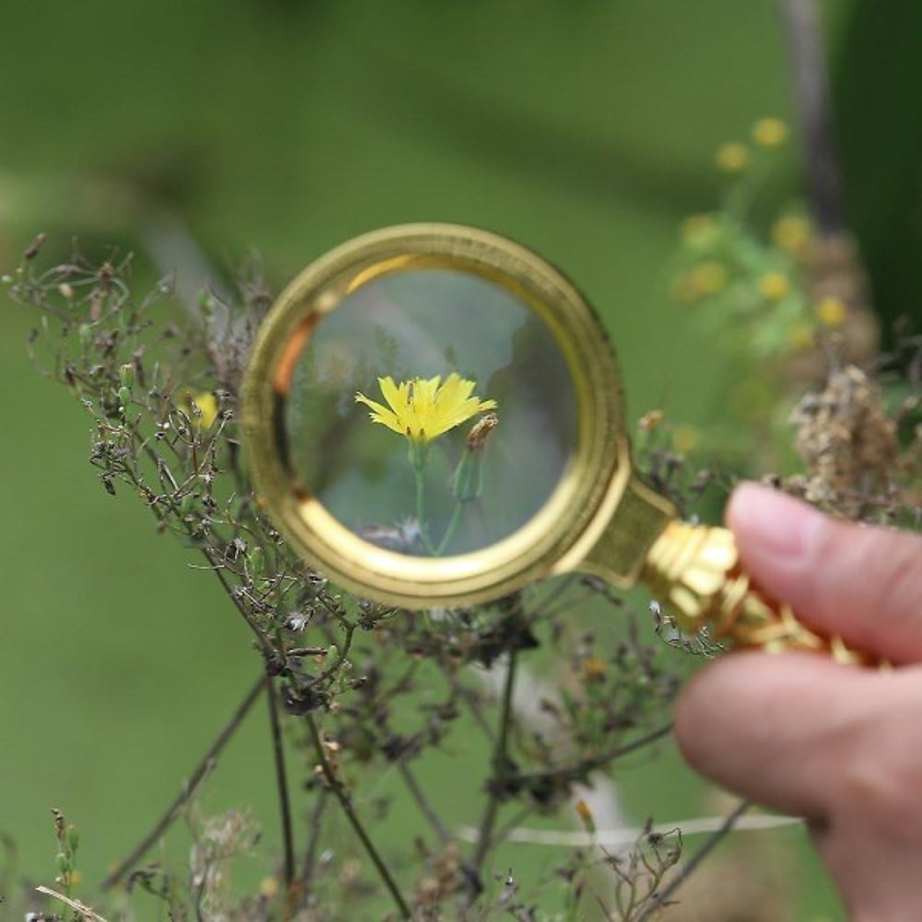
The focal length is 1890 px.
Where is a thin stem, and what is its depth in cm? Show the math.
Pixel: (498, 770)
Opposite edges: (477, 878), (514, 650)
Size in the image = √((514 − 477)² + (878 − 650)²) = 231 px
Real size ≈ 3.9 cm
Depth = focal length × real size / size in the image = 1890 × 3.9 / 231 = 31.9 cm
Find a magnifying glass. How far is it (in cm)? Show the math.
Pixel: (472, 437)
Opposite edges: (269, 312), (859, 658)
Size in the image = √((859 − 269)² + (658 − 312)²) = 684 px
Real size ≈ 10.0 cm
Depth = focal length × real size / size in the image = 1890 × 10.0 / 684 = 27.6 cm
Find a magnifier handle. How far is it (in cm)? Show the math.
Pixel: (726, 595)
Opposite edges: (652, 549), (873, 663)
Size in the image = √((873 − 652)² + (663 − 549)²) = 249 px
Real size ≈ 3.4 cm
Depth = focal length × real size / size in the image = 1890 × 3.4 / 249 = 25.8 cm
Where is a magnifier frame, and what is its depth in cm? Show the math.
Pixel: (580, 470)
Opposite edges: (300, 274), (567, 553)
Size in the image = √((567 − 300)² + (553 − 274)²) = 386 px
Real size ≈ 5.5 cm
Depth = focal length × real size / size in the image = 1890 × 5.5 / 386 = 26.9 cm
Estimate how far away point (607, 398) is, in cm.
27.3
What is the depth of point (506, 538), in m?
0.278
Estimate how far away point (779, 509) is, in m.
0.254
